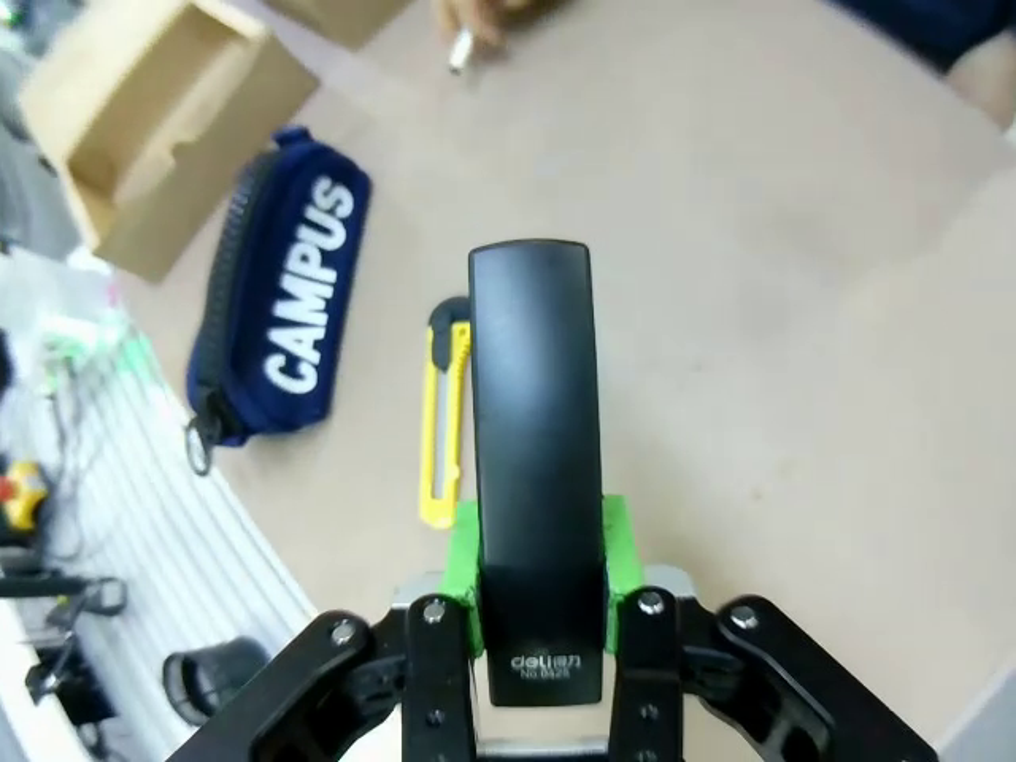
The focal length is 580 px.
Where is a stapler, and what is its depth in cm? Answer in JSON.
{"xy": [535, 431], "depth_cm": 12.3}
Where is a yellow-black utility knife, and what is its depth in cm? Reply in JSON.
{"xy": [446, 421], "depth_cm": 36.6}
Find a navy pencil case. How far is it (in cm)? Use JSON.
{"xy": [286, 300], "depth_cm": 36.9}
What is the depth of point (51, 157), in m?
0.448
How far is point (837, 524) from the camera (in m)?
0.293
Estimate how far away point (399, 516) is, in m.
0.366
